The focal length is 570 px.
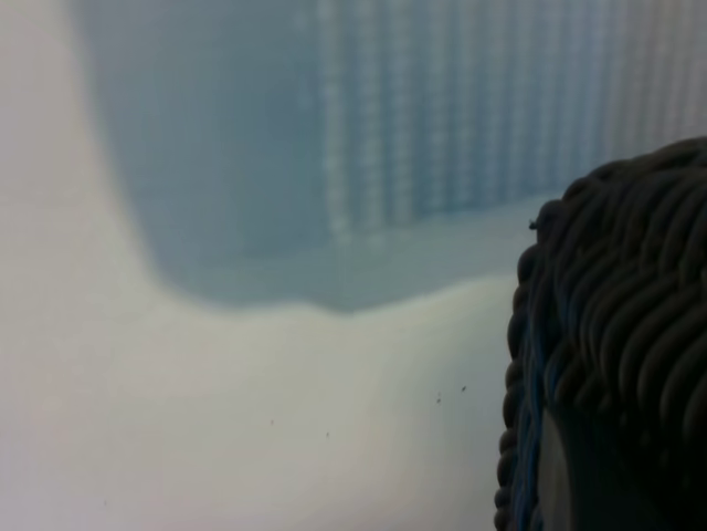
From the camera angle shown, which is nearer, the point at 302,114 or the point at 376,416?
the point at 302,114

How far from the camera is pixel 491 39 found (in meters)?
0.171

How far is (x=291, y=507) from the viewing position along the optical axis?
23.2 cm

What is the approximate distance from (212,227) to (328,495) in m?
0.134

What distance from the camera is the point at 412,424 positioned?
240mm

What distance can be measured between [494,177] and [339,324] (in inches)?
2.89

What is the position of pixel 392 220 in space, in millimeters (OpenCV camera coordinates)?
(11, -10, 187)

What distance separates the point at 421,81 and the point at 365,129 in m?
0.022

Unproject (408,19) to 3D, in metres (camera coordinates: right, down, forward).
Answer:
(0.013, -0.064, 0.158)

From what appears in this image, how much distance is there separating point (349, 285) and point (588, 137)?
0.326 feet

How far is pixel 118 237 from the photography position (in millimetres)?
154

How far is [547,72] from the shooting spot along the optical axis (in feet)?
0.604

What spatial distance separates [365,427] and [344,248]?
84 millimetres

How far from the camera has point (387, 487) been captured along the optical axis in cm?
25.2

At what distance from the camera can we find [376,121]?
168mm

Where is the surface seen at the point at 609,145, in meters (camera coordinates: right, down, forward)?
(0.091, -0.038, 0.209)

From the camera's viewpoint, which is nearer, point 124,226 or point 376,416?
point 124,226

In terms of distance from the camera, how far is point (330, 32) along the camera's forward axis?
0.495ft

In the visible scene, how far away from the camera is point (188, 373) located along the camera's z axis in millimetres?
183

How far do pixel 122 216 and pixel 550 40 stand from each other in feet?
0.450
